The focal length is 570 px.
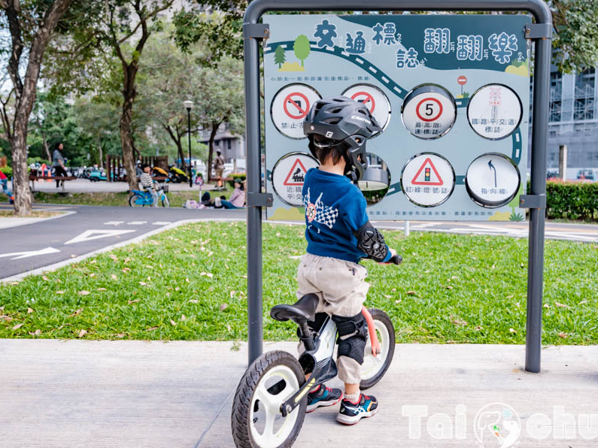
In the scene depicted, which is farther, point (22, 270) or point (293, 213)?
point (22, 270)

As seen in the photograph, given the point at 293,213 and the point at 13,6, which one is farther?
the point at 13,6

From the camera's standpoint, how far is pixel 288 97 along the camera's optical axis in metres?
3.73

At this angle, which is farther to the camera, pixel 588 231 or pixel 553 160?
pixel 553 160

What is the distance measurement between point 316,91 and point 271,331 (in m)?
2.06

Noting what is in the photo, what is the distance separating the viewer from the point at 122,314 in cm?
522

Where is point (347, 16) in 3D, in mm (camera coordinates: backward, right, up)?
(-3685, 316, 1340)

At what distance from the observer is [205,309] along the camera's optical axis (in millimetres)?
5385

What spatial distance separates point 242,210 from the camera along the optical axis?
56.5 ft

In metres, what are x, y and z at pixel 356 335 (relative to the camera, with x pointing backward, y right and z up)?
(-3.01, 0.31, -0.59)

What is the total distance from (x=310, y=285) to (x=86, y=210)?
14.6 m

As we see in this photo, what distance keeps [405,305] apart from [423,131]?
7.34 feet

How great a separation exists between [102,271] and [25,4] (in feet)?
46.4

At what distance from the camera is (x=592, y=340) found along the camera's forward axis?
4423mm

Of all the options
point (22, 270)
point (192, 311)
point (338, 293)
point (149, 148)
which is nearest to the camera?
point (338, 293)

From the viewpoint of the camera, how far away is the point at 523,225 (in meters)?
12.9

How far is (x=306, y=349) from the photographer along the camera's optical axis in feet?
9.52

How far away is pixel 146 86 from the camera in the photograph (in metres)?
33.1

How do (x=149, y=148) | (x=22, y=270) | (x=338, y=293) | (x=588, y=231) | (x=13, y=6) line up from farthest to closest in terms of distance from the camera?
(x=149, y=148)
(x=13, y=6)
(x=588, y=231)
(x=22, y=270)
(x=338, y=293)

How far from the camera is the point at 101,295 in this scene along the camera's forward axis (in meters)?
5.83

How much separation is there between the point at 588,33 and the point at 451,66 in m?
11.0

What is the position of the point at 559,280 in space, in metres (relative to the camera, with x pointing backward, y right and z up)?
(-6.53, 3.02, -0.65)

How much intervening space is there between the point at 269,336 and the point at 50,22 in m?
13.1
